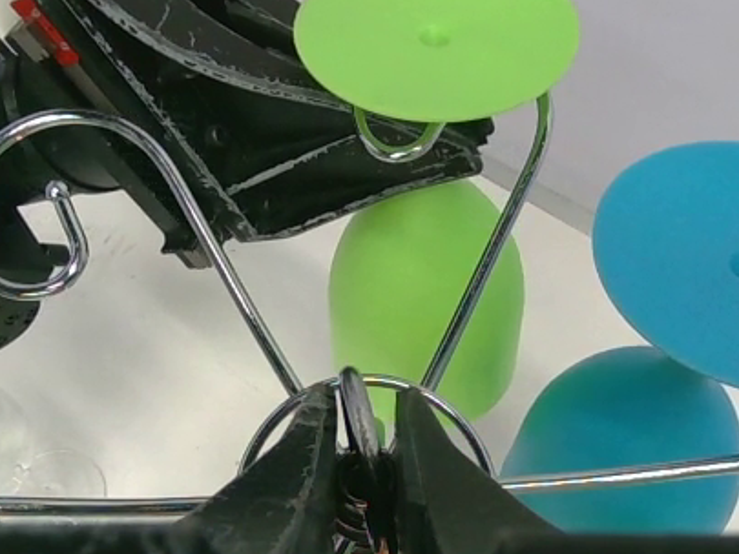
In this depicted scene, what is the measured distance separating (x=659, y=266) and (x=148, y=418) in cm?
40.1

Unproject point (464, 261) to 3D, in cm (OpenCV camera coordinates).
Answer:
(3.1, -0.5, 23.6)

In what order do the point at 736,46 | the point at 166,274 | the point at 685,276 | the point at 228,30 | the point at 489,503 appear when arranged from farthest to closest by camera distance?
the point at 166,274, the point at 736,46, the point at 228,30, the point at 685,276, the point at 489,503

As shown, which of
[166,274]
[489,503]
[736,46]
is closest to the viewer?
[489,503]

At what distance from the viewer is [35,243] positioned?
28.9 centimetres

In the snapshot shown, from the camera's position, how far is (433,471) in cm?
9.6

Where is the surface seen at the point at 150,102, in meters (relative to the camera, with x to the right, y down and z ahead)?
(-0.063, -0.050, 0.207)

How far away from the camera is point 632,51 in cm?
46.6

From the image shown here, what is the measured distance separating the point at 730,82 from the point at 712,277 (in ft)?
1.095

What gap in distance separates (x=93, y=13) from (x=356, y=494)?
0.147 m

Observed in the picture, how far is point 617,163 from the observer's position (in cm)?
54.0

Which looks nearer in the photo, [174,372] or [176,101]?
[176,101]

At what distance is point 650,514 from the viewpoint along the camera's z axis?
0.216 meters

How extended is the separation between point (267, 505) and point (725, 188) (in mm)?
145

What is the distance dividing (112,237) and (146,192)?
1.180ft

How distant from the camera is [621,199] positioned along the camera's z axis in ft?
0.581

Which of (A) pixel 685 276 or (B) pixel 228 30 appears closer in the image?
(A) pixel 685 276

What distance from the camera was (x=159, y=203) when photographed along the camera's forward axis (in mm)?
227

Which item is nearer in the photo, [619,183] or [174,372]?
[619,183]

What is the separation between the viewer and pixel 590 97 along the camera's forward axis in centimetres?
51.2

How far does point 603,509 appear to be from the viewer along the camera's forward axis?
0.221 m

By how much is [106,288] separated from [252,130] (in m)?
0.359

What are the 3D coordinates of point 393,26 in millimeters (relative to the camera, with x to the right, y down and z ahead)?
(6, -66, 190)
